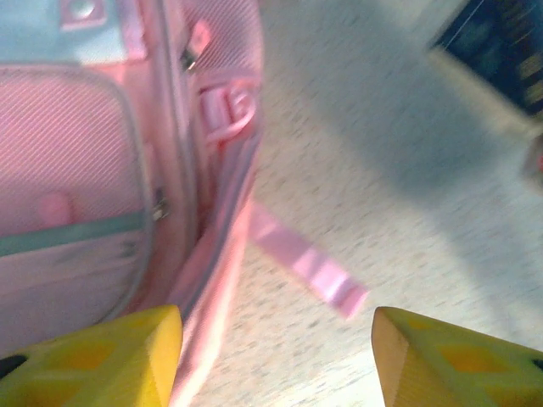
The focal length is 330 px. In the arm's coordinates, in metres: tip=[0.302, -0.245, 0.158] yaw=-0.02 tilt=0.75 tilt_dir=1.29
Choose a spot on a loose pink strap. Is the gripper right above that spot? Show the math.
Loose pink strap: pixel (310, 271)
Where the gripper would land: (227, 302)
Offset right in the picture ~ 0.060 m
Offset up in the picture ~ 0.021 m
Picture right, in the arm's axes = (cos(yaw), sin(yaw)) = (cos(-0.02), sin(-0.02)) = (1.000, -0.020)
Picture up, in the arm's axes = (-sin(yaw), cos(yaw)) = (0.020, 1.000)
Move = offset right * picture right + offset up * picture up = 0.060 * (1.000, -0.020) + 0.021 * (0.020, 1.000) = (0.060, 0.020) m
Target = tip + move = (0.302, -0.245) + (0.060, 0.020) = (0.362, -0.225) m
Distance to move = sqrt(0.060**2 + 0.020**2) = 0.063 m
Lined up (within 0.02 m)? 0.063 >= 0.02, so no
